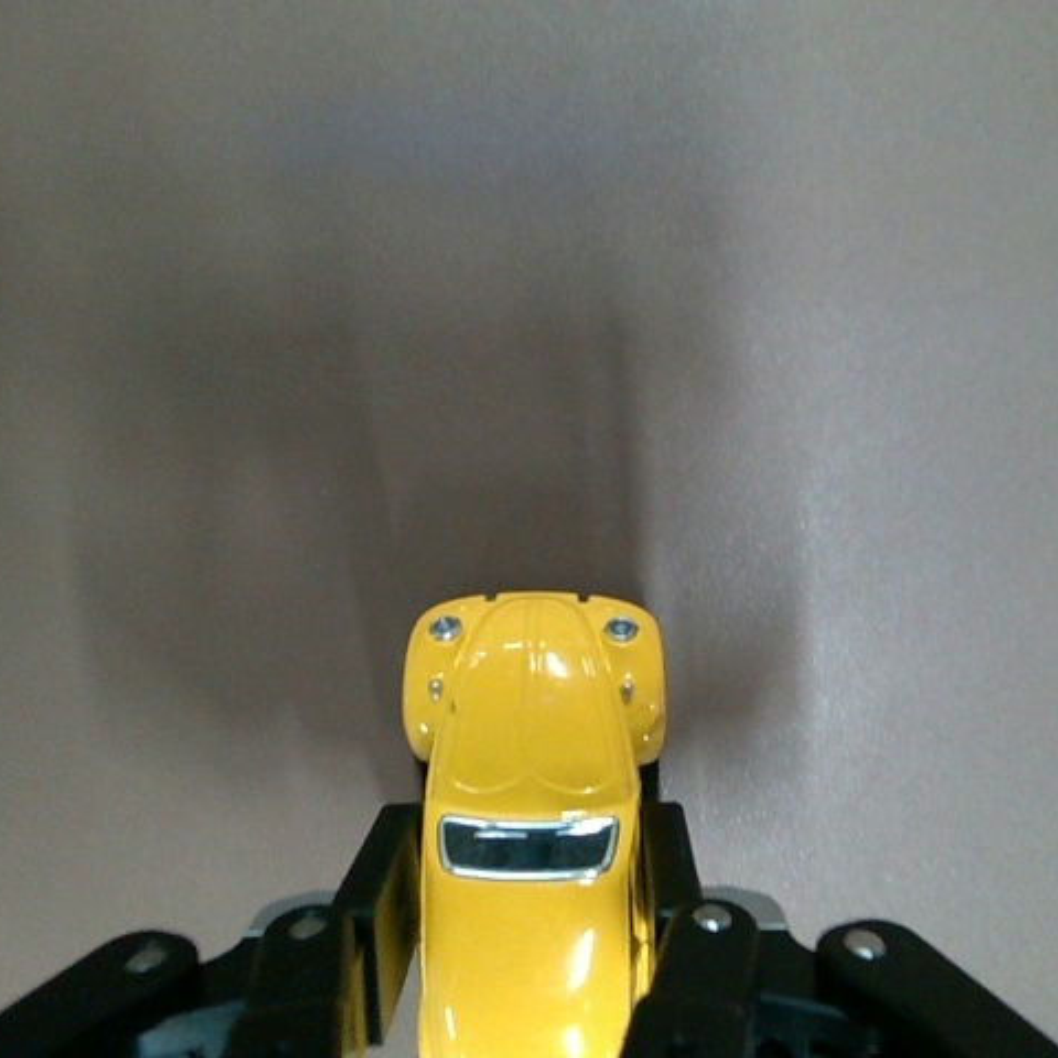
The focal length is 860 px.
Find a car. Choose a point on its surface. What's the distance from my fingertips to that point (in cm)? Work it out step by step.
Where the fingertips would meet: at (533, 843), depth ~ 16.4 cm
Car: at (532, 688), depth ~ 13.7 cm
Forward = object depth - fingertip depth = 13.7 - 16.4 = -2.7 cm
Right of the fingertips ~ 0.2 cm
Down from the fingertips ~ -3.5 cm
Distance = sqrt(forward**2 + right**2 + down**2) = sqrt((-2.7)**2 + 0.2**2 + (-3.5)**2) = 4.4 cm
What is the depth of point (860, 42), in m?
0.15
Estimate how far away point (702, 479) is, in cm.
16.2
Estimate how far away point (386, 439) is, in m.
0.16
